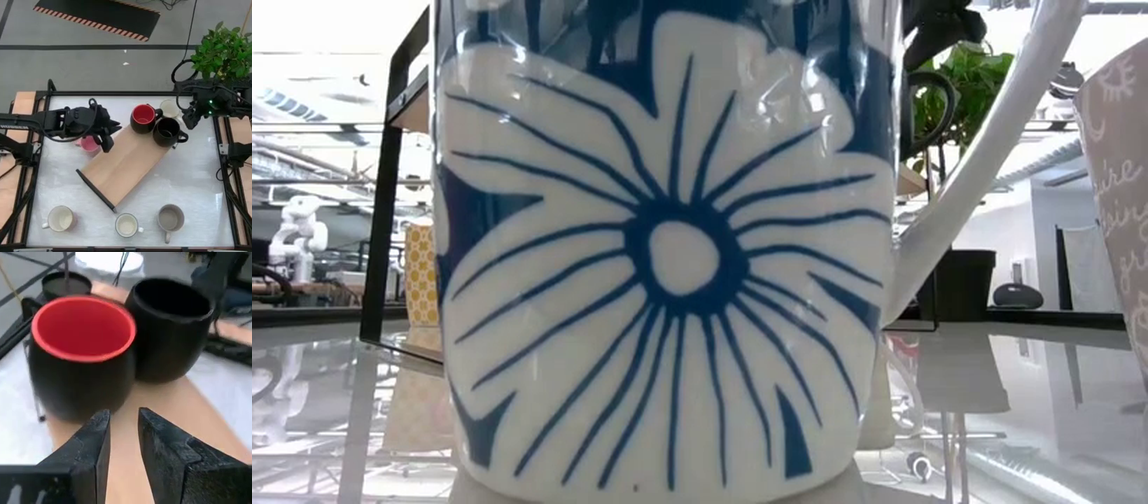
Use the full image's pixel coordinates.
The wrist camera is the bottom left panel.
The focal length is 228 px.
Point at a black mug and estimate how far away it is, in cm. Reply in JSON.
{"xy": [168, 325], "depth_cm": 21.4}
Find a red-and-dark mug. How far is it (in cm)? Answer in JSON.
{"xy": [80, 357], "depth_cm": 16.6}
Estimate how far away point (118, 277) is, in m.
1.36
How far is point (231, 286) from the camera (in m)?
0.84
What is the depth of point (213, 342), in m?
0.59
